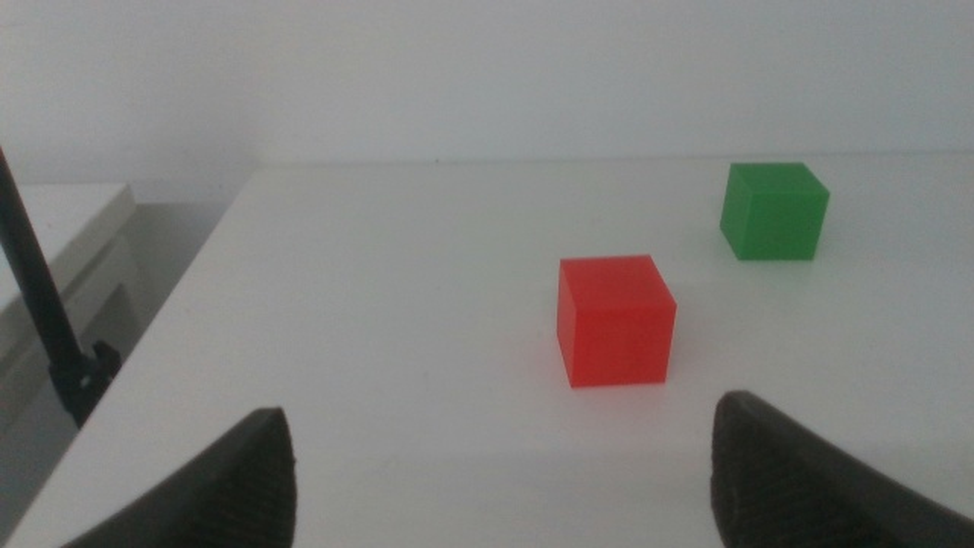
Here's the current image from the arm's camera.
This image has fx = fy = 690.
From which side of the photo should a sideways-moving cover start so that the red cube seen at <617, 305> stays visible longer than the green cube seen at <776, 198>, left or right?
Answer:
right
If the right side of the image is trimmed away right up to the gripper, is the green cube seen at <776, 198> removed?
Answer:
yes
